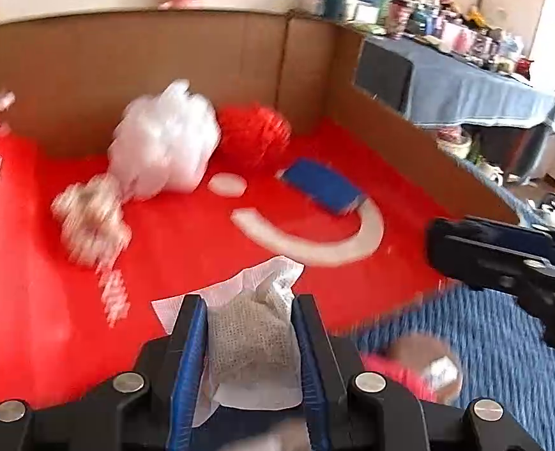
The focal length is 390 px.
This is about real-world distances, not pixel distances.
Prompt: How much distance lies between point column 189, row 2 and point column 354, row 131, point to point?
Response: approximately 99 centimeters

Prompt: How much distance lies between point column 527, row 392 and point column 446, row 39, point to point?
Response: approximately 162 centimeters

Prompt: How much distance lies between point column 18, row 246 and point column 554, row 16, point to point?
Response: approximately 233 centimeters

Prompt: Nearer to camera: point column 189, row 2, or point column 354, row 131?
Response: point column 354, row 131

Prompt: Estimate the camera's range to point column 274, row 253.
Response: approximately 28 centimeters

Prompt: Point column 554, row 16 and point column 18, row 246: which of them is farther from the lens?
Response: point column 554, row 16

